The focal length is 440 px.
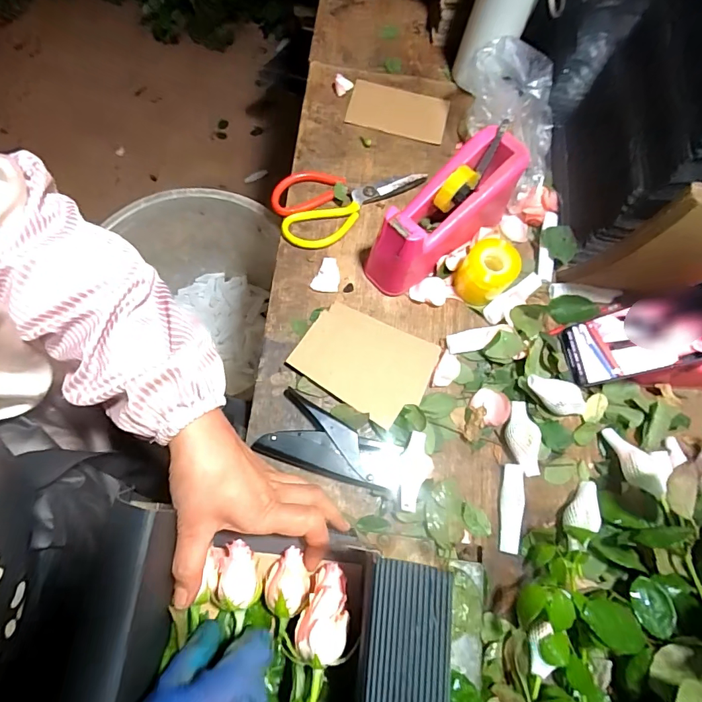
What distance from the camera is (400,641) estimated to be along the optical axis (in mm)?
266

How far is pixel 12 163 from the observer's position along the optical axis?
312 millimetres

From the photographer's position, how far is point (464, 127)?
605 millimetres

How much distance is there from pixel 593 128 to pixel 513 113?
180 millimetres

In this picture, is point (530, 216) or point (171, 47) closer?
point (530, 216)

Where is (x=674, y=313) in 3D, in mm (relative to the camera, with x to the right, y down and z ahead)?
(336, -38, 460)

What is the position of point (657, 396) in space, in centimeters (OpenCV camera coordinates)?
(36.1, 5.4, 52.1)

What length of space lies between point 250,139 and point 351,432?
1.43 metres

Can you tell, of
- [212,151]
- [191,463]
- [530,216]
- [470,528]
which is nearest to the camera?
[191,463]

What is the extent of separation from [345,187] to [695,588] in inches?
22.59

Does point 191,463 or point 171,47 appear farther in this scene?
point 171,47

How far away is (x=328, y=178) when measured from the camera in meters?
0.57

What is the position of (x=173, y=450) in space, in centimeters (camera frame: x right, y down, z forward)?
(-13.0, 7.3, 31.6)

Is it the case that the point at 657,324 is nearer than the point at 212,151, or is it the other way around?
the point at 657,324

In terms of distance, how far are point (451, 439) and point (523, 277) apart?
227 mm

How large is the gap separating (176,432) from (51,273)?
139 mm

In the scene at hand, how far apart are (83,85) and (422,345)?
6.048ft

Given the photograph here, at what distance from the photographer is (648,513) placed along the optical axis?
450 mm

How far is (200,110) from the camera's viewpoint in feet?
5.15

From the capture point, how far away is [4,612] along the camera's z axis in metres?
0.24

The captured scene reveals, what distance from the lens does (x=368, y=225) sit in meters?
0.57

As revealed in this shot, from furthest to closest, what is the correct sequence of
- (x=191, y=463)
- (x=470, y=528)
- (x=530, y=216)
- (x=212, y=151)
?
(x=212, y=151) > (x=530, y=216) > (x=470, y=528) > (x=191, y=463)

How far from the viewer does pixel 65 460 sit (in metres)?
0.34
